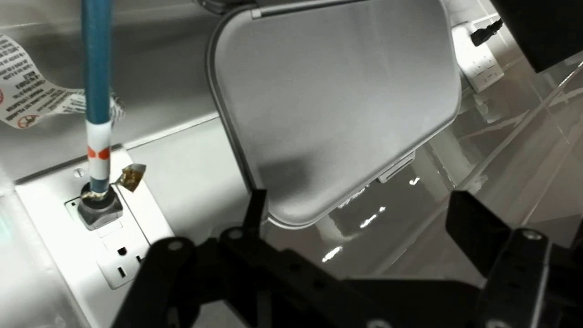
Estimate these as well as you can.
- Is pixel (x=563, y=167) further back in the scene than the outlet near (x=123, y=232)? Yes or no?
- yes
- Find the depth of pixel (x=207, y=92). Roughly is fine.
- 311mm
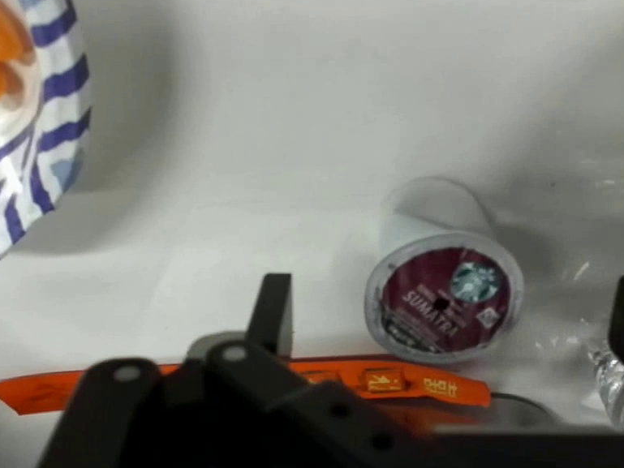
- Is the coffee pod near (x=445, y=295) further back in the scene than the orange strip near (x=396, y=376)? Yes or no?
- no
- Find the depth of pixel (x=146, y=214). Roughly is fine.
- 218mm
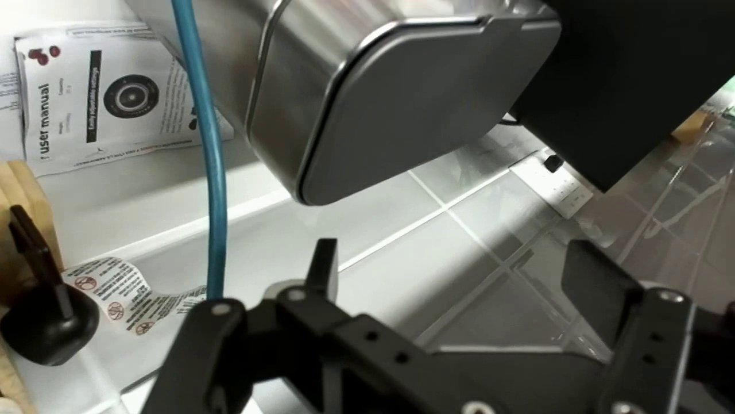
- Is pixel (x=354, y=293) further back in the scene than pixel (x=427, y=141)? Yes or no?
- yes
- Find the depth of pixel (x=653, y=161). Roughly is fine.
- 934mm
